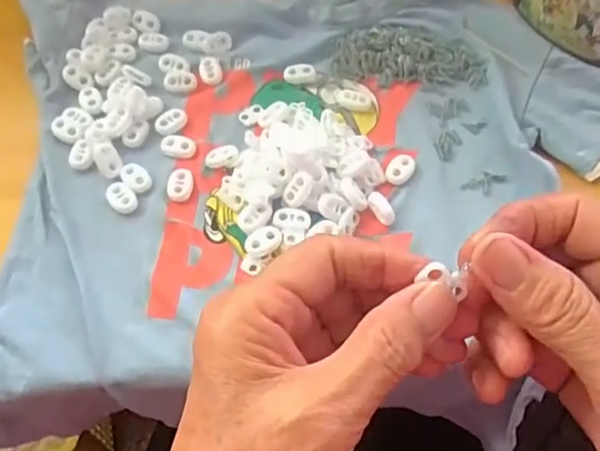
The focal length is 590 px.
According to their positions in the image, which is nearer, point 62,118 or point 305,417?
point 305,417

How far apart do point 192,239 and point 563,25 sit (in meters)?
0.297

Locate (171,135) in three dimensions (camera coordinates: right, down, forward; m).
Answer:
(-0.085, -0.059, 0.388)

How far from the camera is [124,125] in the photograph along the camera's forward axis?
1.260 ft

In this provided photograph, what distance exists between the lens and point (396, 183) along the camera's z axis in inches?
14.57

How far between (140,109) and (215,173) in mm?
69

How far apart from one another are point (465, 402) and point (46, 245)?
276 millimetres

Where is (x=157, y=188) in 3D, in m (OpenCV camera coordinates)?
(-0.089, -0.023, 0.368)

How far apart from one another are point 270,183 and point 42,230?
139 millimetres

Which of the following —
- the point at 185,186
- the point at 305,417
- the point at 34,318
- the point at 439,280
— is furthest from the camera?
the point at 185,186

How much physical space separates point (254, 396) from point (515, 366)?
0.091 m

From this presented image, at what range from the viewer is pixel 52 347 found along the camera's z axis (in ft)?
1.043

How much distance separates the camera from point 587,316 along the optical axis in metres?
0.186

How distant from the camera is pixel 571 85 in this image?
0.407 meters

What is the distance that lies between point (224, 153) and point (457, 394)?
0.702 feet

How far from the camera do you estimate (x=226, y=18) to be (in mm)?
436

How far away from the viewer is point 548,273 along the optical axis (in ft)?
0.643

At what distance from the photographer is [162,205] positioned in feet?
1.196

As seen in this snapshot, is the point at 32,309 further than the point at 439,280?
Yes

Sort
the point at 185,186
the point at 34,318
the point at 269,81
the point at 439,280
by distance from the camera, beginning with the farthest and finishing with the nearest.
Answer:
the point at 269,81
the point at 185,186
the point at 34,318
the point at 439,280

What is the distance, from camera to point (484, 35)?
426mm

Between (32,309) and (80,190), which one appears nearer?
(32,309)

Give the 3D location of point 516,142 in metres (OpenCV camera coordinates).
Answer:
(0.135, -0.052, 0.369)
